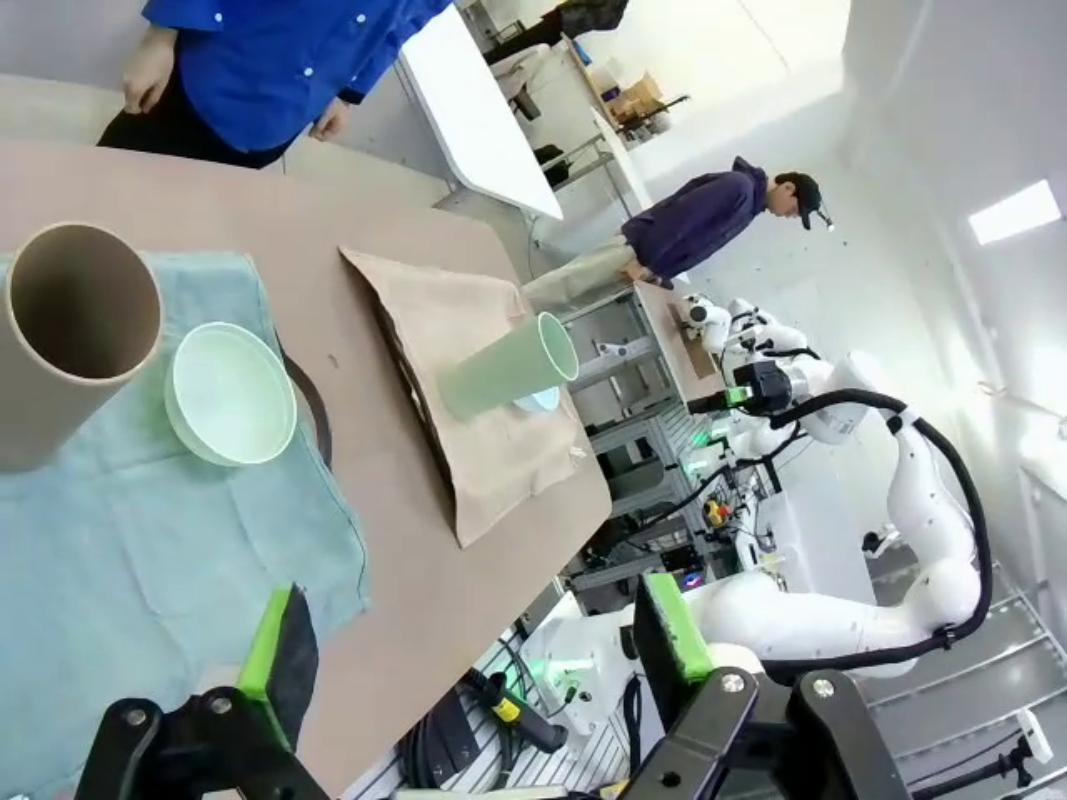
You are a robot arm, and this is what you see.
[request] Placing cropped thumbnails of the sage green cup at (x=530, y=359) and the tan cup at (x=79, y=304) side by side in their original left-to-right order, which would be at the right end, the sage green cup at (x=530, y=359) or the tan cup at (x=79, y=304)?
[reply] The sage green cup
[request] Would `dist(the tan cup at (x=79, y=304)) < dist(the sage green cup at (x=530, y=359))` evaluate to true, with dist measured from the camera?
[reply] Yes
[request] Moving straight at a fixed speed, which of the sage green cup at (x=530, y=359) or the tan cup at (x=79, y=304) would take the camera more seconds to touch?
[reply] The sage green cup
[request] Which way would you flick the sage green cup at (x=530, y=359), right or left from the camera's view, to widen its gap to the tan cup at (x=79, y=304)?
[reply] Right
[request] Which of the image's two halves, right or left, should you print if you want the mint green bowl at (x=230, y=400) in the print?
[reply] Left
